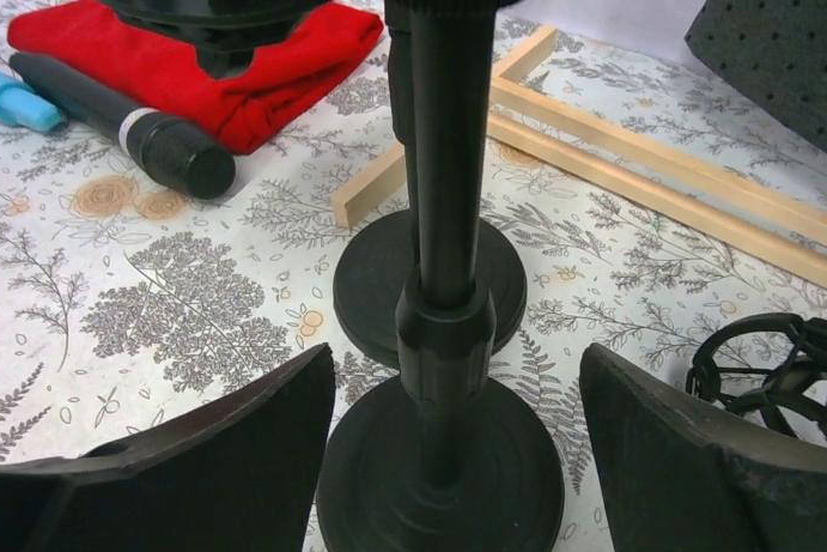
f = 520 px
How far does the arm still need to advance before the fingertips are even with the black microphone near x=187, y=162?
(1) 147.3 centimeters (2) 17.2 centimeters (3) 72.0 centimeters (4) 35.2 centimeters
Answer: 2
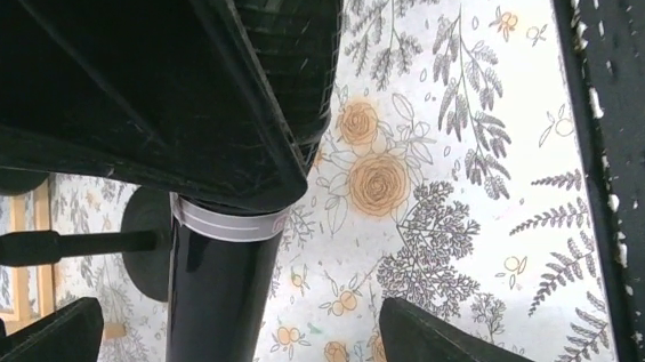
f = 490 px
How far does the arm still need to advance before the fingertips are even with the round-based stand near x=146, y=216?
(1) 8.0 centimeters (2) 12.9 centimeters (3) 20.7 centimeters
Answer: 3
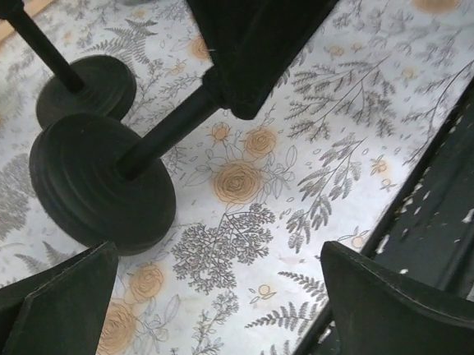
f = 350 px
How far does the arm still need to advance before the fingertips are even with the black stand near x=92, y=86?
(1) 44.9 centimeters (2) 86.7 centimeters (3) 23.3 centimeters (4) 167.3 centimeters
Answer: 3
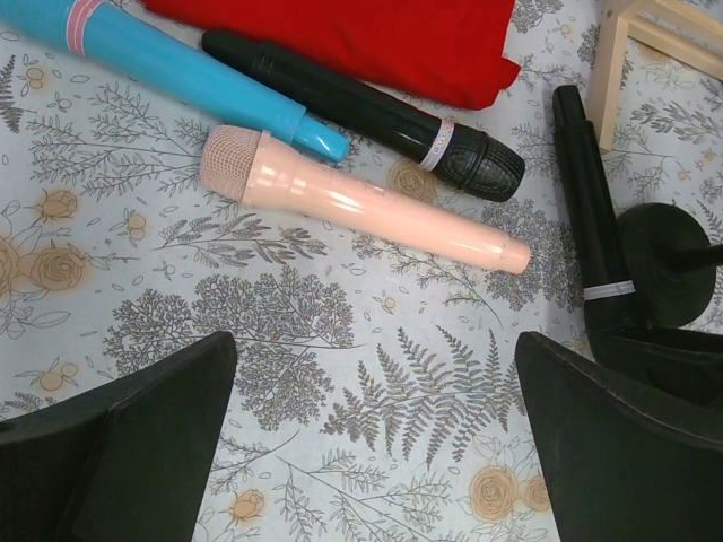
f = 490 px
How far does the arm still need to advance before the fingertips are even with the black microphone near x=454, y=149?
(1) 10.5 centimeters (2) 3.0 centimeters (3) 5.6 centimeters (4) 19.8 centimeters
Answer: 4
